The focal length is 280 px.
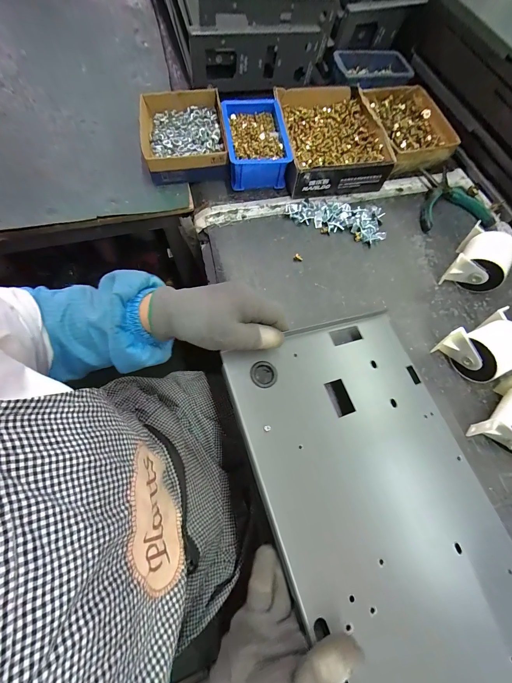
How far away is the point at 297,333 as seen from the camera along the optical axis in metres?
0.328

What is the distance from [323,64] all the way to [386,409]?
0.705 metres

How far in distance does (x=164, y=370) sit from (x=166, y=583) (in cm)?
34.6

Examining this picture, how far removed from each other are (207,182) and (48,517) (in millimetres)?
467

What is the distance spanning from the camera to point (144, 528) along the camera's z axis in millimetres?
228

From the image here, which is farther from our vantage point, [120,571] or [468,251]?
[468,251]

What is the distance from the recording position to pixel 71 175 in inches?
17.83

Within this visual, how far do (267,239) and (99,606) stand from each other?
0.431 m

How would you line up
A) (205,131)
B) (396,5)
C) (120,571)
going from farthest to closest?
(396,5) > (205,131) > (120,571)

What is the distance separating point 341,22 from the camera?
20.79 inches

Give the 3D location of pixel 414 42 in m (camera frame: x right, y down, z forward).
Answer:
(0.321, -0.604, 0.563)

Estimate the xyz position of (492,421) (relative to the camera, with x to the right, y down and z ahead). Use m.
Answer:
(0.267, 0.090, 0.314)

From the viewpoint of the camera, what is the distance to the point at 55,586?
153 millimetres

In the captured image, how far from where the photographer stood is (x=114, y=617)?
0.181 meters

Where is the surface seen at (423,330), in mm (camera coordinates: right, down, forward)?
(239, -16, 397)

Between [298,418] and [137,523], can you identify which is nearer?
[137,523]

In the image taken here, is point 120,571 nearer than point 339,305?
Yes

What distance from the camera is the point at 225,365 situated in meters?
0.299

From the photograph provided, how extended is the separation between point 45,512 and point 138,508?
0.074m

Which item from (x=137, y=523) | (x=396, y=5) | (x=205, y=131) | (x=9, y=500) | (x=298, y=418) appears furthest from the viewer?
(x=396, y=5)

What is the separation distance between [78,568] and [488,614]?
1.176 feet

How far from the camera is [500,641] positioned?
0.831ft

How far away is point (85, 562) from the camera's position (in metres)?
0.170
